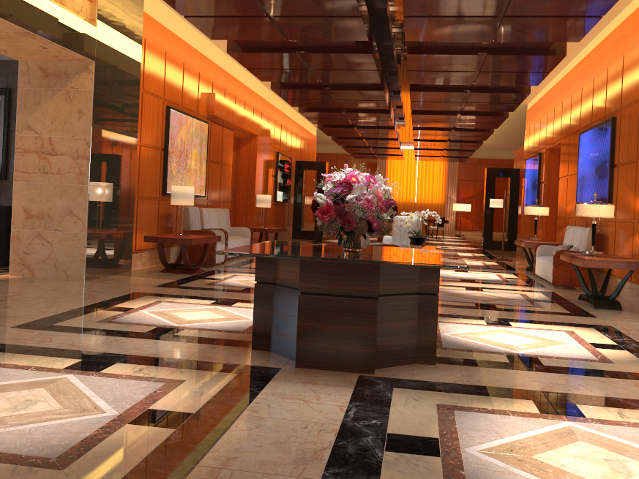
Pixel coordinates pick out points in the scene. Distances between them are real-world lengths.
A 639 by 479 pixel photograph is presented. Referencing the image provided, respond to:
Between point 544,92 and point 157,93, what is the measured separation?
973cm

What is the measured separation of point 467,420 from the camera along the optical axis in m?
3.38

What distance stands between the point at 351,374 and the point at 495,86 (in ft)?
28.7

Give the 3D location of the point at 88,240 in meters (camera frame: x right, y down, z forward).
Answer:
(-2.89, 0.01, 8.10)

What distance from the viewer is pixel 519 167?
2307 cm

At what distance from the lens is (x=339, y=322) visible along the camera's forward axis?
4.24m

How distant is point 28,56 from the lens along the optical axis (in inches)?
308

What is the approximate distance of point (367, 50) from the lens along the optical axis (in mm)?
9172

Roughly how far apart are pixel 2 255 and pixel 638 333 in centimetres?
799

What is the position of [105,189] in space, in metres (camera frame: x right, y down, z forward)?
(-2.80, -0.65, 8.46)

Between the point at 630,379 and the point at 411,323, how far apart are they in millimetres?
1504

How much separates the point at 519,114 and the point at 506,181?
11422 millimetres

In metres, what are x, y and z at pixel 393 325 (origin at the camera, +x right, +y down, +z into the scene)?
(0.50, 0.58, 4.43)

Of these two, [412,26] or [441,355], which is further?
[412,26]

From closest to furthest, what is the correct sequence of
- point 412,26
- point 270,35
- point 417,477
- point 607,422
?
point 417,477
point 607,422
point 412,26
point 270,35

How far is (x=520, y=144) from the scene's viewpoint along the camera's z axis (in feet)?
92.0

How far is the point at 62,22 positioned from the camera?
7184 millimetres

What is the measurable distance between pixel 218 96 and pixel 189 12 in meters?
5.03

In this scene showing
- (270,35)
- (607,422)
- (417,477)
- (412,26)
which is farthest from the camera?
(270,35)

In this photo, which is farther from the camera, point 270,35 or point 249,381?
point 270,35

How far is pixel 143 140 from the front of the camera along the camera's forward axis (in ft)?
31.6

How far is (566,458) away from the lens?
292 cm

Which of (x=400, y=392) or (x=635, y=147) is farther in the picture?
(x=635, y=147)
